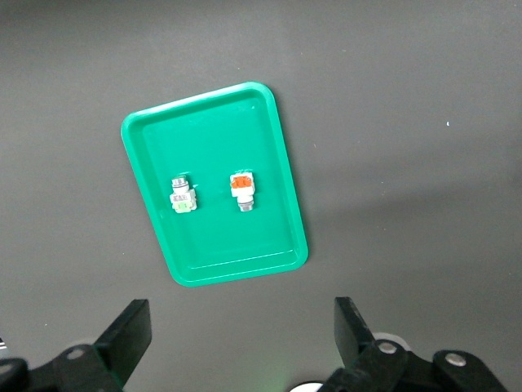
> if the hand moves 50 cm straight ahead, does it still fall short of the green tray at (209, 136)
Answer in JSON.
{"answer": false}
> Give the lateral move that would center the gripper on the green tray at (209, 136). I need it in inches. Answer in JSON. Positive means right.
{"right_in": -3.3}
